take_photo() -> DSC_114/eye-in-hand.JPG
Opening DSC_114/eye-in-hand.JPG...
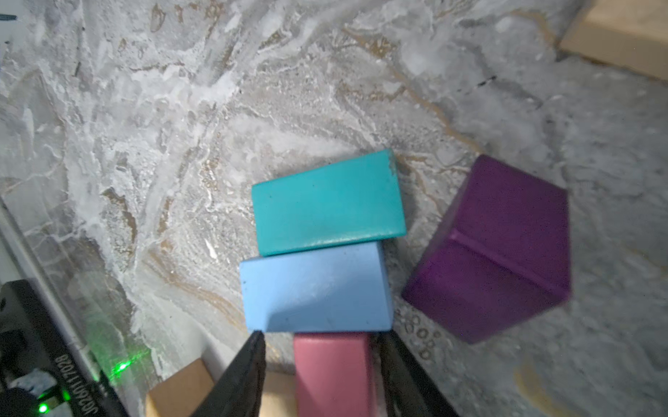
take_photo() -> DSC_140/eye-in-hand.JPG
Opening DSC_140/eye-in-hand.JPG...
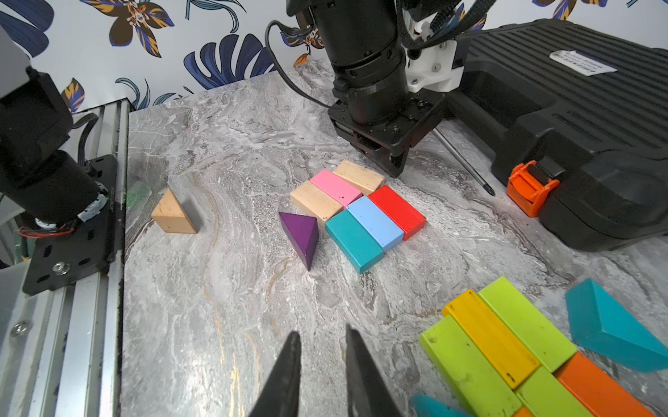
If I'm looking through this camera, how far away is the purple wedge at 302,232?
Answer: roughly 9.1 inches
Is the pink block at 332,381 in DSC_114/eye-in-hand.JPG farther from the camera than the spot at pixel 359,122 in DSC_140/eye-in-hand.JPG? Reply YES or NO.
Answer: NO
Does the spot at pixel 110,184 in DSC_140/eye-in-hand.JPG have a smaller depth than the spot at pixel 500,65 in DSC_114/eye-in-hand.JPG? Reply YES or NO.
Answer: NO
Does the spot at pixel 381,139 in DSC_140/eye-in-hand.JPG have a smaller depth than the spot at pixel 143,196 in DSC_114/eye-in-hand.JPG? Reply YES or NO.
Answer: NO
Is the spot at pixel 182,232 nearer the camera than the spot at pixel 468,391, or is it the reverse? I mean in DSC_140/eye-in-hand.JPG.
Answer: the spot at pixel 468,391
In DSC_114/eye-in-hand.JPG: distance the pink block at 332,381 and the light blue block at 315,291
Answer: roughly 1.1 inches
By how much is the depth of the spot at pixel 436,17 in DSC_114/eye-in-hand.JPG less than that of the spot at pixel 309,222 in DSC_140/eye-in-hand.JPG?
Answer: 5.7 inches
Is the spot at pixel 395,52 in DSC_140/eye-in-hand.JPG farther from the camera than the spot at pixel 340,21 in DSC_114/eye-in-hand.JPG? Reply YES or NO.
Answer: YES
